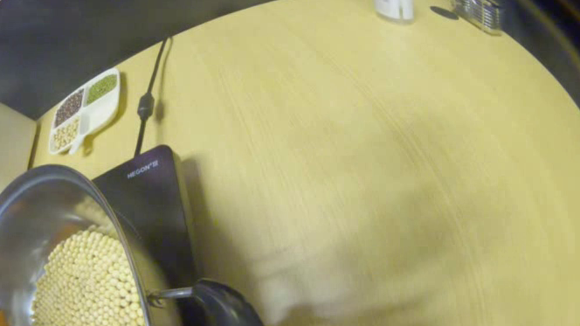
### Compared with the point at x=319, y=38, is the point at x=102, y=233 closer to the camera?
yes

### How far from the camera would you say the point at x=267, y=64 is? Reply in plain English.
Somewhere near 35.0 cm.

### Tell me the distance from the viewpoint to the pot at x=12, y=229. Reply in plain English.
Roughly 16.6 cm from the viewpoint.

